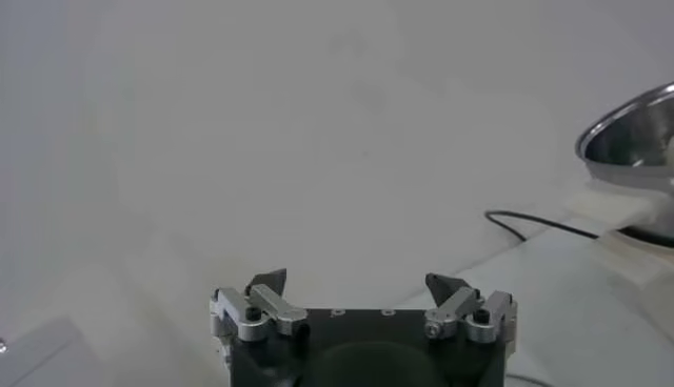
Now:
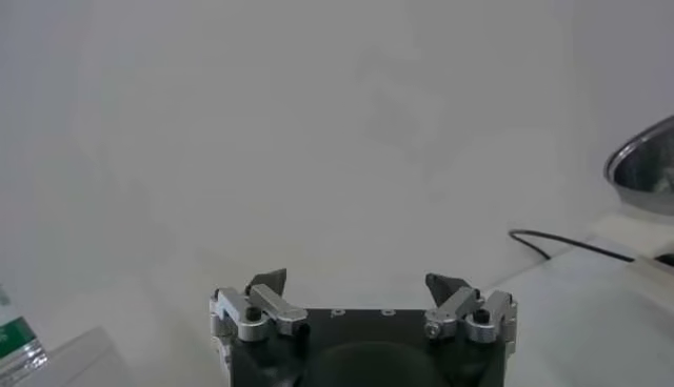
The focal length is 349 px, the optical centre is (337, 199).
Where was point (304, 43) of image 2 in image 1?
[277, 18]
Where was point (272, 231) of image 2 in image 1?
[246, 215]
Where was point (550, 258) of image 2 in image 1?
[525, 239]
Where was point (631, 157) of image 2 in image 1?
[603, 134]
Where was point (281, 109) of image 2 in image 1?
[253, 88]
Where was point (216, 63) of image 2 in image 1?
[183, 38]
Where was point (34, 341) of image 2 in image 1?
out of view
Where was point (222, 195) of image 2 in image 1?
[193, 177]
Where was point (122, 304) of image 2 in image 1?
[90, 292]
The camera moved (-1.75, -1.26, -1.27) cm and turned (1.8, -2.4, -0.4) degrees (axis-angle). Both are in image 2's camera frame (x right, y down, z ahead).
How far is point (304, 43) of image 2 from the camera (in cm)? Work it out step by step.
Same point in image 1: (277, 18)
Lens distortion: small
With the camera's turn undone = (277, 18) rotated by (-1.8, 2.4, 0.4) degrees = (294, 32)
Parallax in y = 32 - 43 = -11 px
Pixels from centre = 32 - 199 = -167 px
Depth = (focal length * move down - pixels from centre * move ahead) / parallax = (349 * (-1.26) - (-167) * (-1.27)) / (-11) = (-439.74 - 212.09) / (-11) = -651.83 / (-11) = 59.3 cm
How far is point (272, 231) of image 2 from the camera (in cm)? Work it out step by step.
Same point in image 1: (246, 215)
Lens distortion: small
With the camera's turn undone = (246, 215) rotated by (-1.8, 2.4, 0.4) degrees = (261, 225)
Parallax in x = 261 - 272 = -11 px
Pixels from centre = 261 - 337 = -76 px
Depth = (focal length * move right - pixels from centre * move ahead) / parallax = (349 * (-1.75) - (-76) * (-1.27)) / (-11) = (-610.75 - 96.52) / (-11) = -707.27 / (-11) = 64.3 cm
